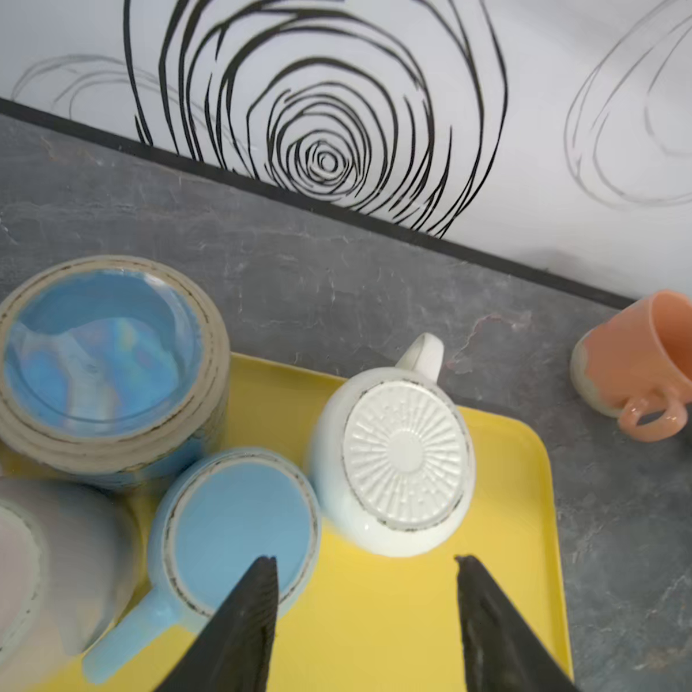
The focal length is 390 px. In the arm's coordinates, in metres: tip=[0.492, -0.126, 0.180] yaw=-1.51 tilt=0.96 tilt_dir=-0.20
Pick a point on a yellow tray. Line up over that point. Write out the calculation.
Yellow tray: at (369, 630)
Where the gripper would land: (303, 568)
Gap right in the image ≈ 0.067 m
Gap up in the image ≈ -0.036 m
Image right, in the arm's axes = (cos(yaw), sin(yaw)) = (cos(-1.51), sin(-1.51)) = (0.061, -0.998)
Image up, in the arm's axes = (-sin(yaw), cos(yaw)) = (0.998, 0.061)
Move = gap right × image right + gap up × image up = 0.067 × (0.061, -0.998) + (-0.036) × (0.998, 0.061) = (-0.032, -0.069) m
Target = tip + move = (0.492, -0.126) + (-0.032, -0.069) = (0.460, -0.195) m
Distance to move = √((-0.032)² + (-0.069)²) = 0.076 m
Lined up before the move (within 0.02 m)? 0.076 ≥ 0.02, so no
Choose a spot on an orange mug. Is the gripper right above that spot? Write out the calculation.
Orange mug: at (650, 361)
Where the gripper would land: (303, 568)
Gap right in the image ≈ 0.278 m
Gap up in the image ≈ 0.131 m
Image right, in the arm's axes = (cos(yaw), sin(yaw)) = (cos(-1.51), sin(-1.51)) = (0.061, -0.998)
Image up, in the arm's axes = (-sin(yaw), cos(yaw)) = (0.998, 0.061)
Move = gap right × image right + gap up × image up = 0.278 × (0.061, -0.998) + 0.131 × (0.998, 0.061) = (0.148, -0.269) m
Target = tip + move = (0.492, -0.126) + (0.148, -0.269) = (0.640, -0.395) m
Distance to move = √(0.148² + (-0.269)²) = 0.307 m
Lined up (within 0.02 m)? 0.307 ≥ 0.02, so no
